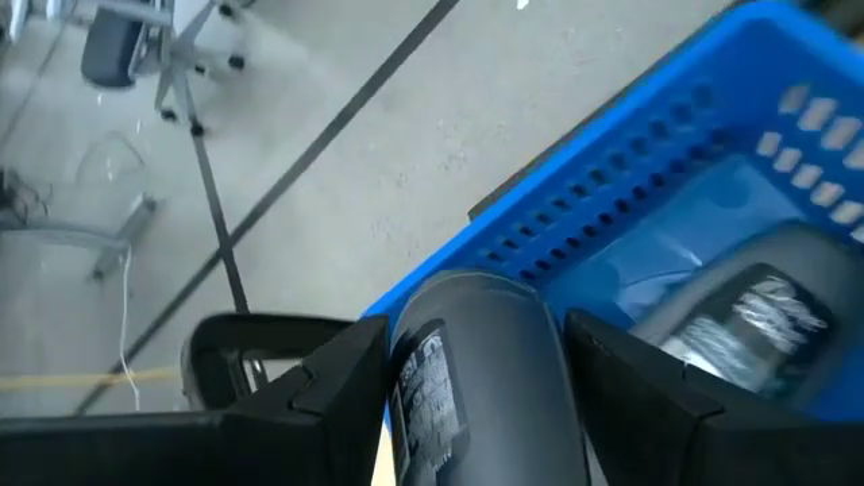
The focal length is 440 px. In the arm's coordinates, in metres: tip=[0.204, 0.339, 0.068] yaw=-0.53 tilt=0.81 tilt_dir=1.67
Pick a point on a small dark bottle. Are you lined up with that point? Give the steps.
Small dark bottle: pixel (473, 365)
Going straight down, the gripper lands at: (475, 325)
Error right in the picture ≈ 0.010 m
Error up in the picture ≈ -0.009 m
Picture right, in the arm's axes = (cos(yaw), sin(yaw)) = (cos(-0.53), sin(-0.53)) = (0.863, -0.506)
Picture up, in the arm's axes = (-sin(yaw), cos(yaw)) = (0.506, 0.863)
Move = error right × picture right + error up × picture up = 0.010 × (0.863, -0.506) + (-0.009) × (0.506, 0.863) = (0.004, -0.013) m
New position = tip + move = (0.204, 0.339) + (0.004, -0.013) = (0.208, 0.326) m
Length of the move = √(0.004² + (-0.013)²) = 0.014 m
Lined up (within 0.02 m)? 0.014 < 0.02, so yes
